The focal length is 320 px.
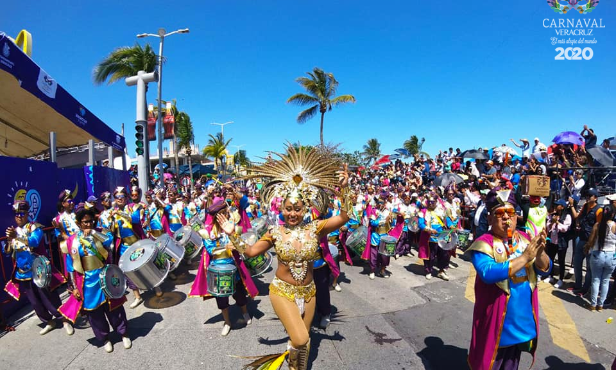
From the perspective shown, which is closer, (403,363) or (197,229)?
(403,363)

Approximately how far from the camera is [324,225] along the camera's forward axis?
138 inches

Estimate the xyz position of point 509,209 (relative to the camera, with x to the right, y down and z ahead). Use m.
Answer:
(1.69, 0.20, 2.68)

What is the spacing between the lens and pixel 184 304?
568 cm

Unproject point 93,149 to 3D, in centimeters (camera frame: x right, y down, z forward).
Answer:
(-630, -103, 937)

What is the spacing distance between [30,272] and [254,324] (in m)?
3.36

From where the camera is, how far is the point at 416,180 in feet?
51.9

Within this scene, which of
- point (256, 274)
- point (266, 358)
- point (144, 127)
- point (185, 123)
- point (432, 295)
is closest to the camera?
point (266, 358)

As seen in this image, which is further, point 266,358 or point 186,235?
point 186,235

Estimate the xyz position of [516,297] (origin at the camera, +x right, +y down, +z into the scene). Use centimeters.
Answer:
(174, 93, 266)

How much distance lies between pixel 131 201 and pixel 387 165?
720 inches

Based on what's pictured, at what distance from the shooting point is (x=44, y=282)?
15.0 ft

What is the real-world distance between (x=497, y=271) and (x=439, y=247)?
15.9 feet

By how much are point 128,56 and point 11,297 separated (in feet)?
49.1

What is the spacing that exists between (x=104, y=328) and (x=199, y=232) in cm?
166

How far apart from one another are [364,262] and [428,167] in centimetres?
1233

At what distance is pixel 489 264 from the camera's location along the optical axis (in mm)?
2582

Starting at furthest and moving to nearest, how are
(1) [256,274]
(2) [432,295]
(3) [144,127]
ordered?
(3) [144,127], (2) [432,295], (1) [256,274]

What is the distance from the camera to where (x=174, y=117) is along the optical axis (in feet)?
76.7

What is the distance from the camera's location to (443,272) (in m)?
7.18

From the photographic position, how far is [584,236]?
5.72 m

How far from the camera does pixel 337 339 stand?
14.4ft

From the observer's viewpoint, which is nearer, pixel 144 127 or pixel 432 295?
pixel 432 295
